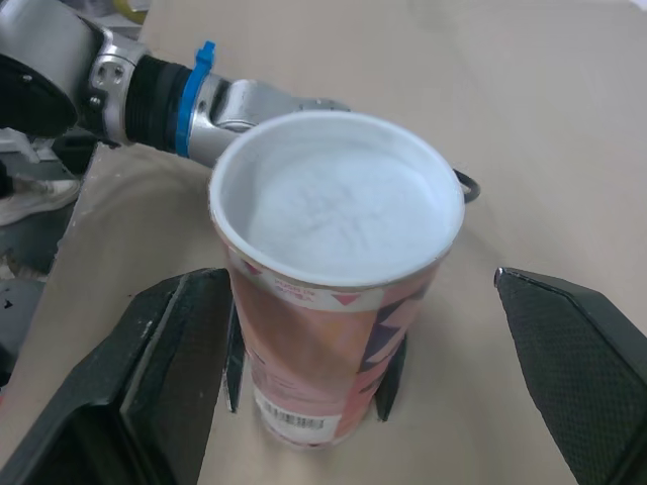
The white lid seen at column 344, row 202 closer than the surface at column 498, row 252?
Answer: yes
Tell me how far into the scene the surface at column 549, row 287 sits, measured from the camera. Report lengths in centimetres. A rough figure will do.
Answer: About 8 centimetres from the camera.
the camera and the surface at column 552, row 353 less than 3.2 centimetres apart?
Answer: no
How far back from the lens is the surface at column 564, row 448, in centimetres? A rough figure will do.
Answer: About 7 centimetres.
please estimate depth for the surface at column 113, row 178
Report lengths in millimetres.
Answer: 299 millimetres from the camera.
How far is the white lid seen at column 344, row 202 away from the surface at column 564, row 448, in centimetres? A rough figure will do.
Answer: Close to 7 centimetres.
